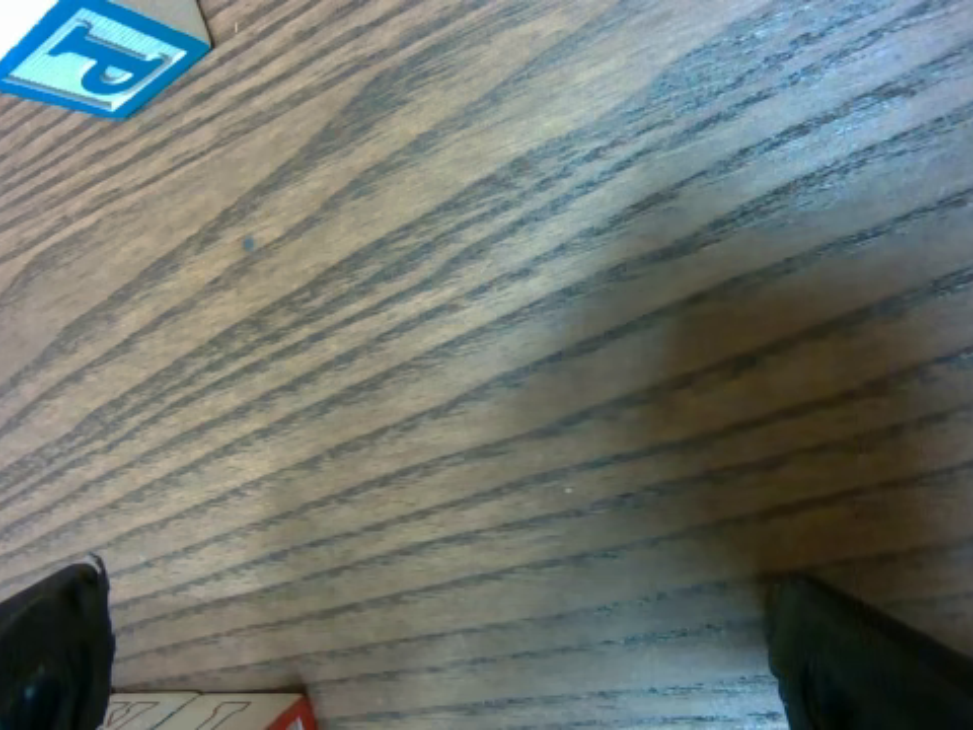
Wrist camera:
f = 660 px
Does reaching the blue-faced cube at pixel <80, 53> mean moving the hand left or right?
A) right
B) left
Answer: B
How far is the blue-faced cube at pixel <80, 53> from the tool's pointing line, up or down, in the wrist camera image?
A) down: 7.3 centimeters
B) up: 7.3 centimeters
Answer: B
